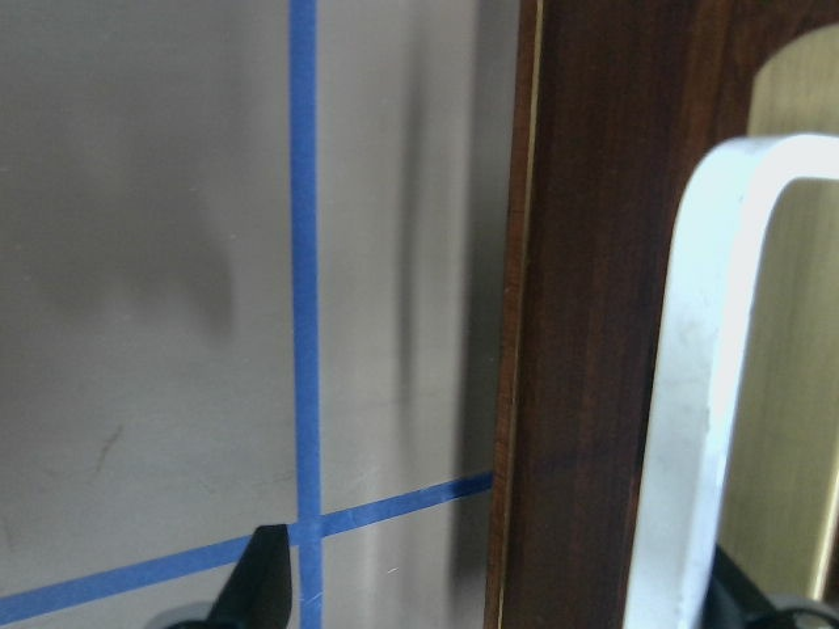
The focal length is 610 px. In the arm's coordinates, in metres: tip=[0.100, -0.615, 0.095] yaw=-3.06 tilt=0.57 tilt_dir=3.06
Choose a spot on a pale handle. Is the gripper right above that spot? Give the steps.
Pale handle: at (682, 395)
Going straight down, the gripper lands at: (322, 420)
Offset right in the image: about 0.015 m
Offset up in the image: about 0.049 m
Image right, in the arm's axes = (cos(yaw), sin(yaw)) = (cos(-3.06), sin(-3.06)) = (-0.997, -0.082)
Image up, in the arm's axes = (-sin(yaw), cos(yaw)) = (0.082, -0.997)
Move = offset right * image right + offset up * image up = 0.015 * (-0.997, -0.082) + 0.049 * (0.082, -0.997) = (-0.011, -0.050) m
Goal = tip + move = (0.100, -0.615) + (-0.011, -0.050) = (0.089, -0.665) m
Length of the move = sqrt((-0.011)^2 + (-0.050)^2) = 0.051 m
Lined up (within 0.02 m)? 0.051 >= 0.02, so no
